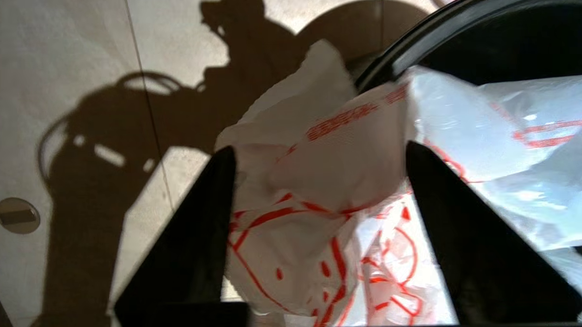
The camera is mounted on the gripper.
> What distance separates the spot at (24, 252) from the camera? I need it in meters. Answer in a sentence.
The depth of the spot at (24, 252) is 0.476 m.
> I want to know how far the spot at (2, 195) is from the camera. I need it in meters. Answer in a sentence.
Measured from the camera, the spot at (2, 195) is 0.448 m away.
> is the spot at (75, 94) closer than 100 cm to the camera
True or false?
True.
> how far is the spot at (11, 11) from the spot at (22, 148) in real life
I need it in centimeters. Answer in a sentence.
In the real scene, the spot at (22, 148) and the spot at (11, 11) are separated by 17.4 cm, point to point.
